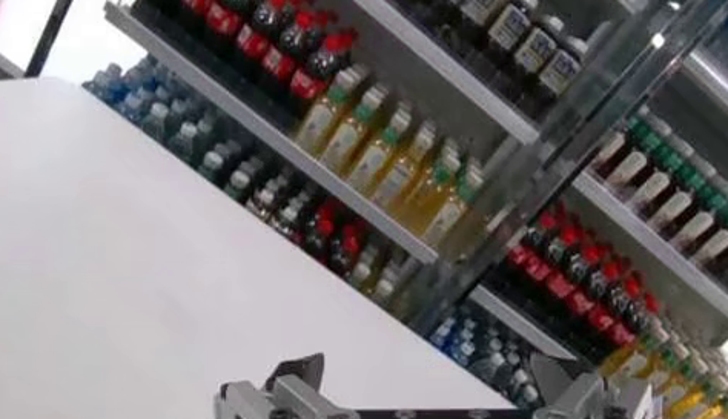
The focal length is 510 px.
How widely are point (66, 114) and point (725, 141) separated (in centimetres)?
143.0

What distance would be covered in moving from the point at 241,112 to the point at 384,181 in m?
0.346

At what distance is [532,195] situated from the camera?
1015 mm

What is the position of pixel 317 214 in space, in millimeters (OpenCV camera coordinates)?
(-112, 13, 1262)

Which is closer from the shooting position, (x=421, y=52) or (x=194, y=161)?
(x=421, y=52)

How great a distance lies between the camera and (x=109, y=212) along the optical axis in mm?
481

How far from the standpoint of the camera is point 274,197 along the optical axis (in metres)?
1.249

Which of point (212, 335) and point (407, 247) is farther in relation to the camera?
point (407, 247)

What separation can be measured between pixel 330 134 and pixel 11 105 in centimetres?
69.9

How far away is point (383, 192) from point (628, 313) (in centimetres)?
67.5

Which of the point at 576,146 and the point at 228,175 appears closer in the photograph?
the point at 576,146

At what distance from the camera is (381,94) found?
4.025ft

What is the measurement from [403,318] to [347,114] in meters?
0.482

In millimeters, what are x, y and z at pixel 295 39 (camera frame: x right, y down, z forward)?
(-141, -357, 1105)

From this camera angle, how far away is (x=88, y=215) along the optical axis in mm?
459

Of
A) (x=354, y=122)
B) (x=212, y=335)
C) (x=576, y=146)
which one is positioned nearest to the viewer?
(x=212, y=335)

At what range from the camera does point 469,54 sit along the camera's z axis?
3.644 ft

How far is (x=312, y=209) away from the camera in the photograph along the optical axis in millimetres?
1300

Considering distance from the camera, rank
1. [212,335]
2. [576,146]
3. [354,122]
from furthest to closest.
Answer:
[354,122], [576,146], [212,335]

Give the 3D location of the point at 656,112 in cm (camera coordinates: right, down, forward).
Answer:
(76.1, -25.2, 127.5)

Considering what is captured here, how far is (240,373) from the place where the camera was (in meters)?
0.422

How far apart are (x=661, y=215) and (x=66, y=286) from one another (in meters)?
1.183

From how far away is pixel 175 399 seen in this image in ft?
1.195
